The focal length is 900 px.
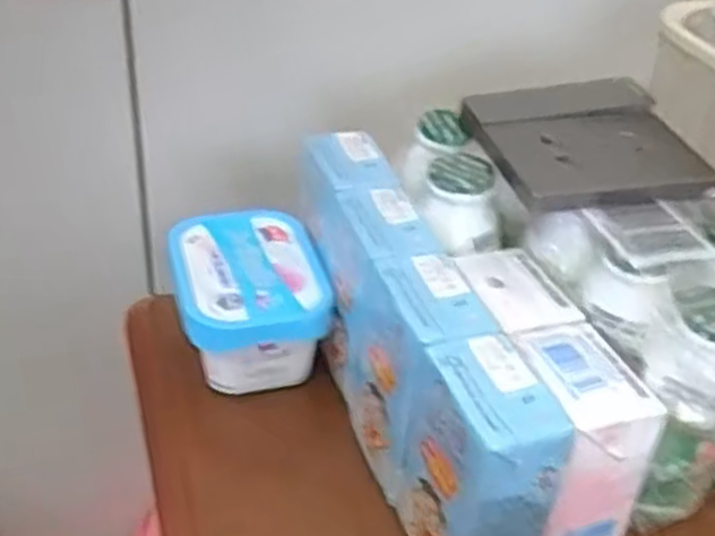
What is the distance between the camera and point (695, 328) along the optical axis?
0.309m

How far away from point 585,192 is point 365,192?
0.091m

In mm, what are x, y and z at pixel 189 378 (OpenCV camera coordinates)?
(-75, 49, 404)

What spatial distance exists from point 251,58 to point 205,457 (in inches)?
11.63

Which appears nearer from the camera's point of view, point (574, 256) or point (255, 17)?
point (574, 256)

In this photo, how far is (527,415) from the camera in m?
0.279

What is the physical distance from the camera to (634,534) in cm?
34.7

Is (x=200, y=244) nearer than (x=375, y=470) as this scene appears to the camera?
No

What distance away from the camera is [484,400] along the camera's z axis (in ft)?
0.929

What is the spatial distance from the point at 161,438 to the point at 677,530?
0.217m

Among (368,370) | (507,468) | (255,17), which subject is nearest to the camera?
(507,468)

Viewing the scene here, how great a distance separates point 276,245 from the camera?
1.370 feet

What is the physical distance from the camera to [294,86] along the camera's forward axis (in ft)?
1.990

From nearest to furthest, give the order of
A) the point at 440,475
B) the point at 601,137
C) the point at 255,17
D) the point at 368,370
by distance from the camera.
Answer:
the point at 440,475 → the point at 368,370 → the point at 601,137 → the point at 255,17

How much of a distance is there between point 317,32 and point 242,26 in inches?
1.87

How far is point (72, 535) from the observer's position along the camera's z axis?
74.4 centimetres

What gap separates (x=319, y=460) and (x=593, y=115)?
200 millimetres

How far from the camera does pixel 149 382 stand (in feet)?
1.336

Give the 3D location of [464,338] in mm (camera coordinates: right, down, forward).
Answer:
(37, 24, 306)

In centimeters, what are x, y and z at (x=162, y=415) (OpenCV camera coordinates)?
(-8.4, 6.4, 39.2)

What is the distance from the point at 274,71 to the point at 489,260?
0.277 meters

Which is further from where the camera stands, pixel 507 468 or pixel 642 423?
pixel 642 423

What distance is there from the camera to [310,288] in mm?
387
